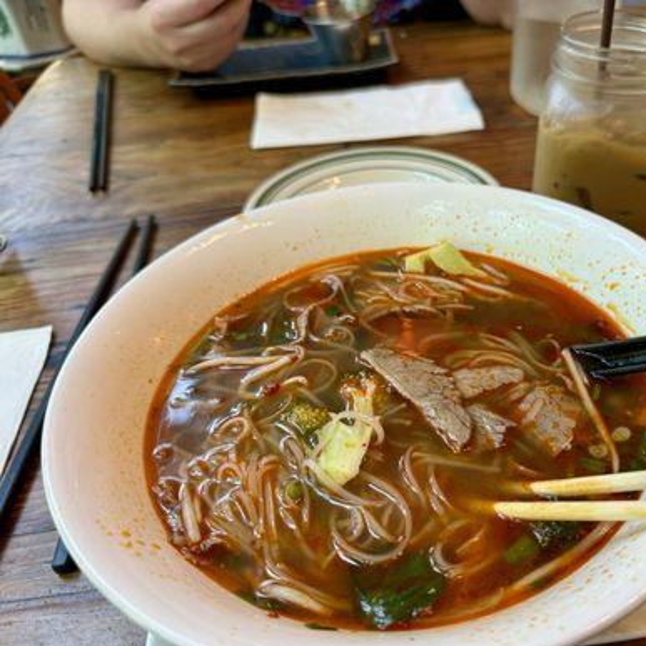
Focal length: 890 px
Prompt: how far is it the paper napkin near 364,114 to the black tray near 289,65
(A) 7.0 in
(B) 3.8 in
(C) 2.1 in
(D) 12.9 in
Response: B

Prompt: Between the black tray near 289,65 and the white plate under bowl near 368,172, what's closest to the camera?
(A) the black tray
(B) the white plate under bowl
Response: B

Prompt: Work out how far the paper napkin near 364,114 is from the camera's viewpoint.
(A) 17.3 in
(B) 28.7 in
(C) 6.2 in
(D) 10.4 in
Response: B

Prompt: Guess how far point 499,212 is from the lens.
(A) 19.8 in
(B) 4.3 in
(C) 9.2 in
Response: A

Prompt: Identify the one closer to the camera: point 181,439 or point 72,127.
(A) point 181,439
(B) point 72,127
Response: A

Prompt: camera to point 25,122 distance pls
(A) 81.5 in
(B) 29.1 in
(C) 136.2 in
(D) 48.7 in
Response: B

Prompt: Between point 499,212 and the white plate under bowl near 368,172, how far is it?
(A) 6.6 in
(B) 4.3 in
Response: A

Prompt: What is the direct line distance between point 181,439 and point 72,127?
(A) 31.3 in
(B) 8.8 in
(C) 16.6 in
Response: C

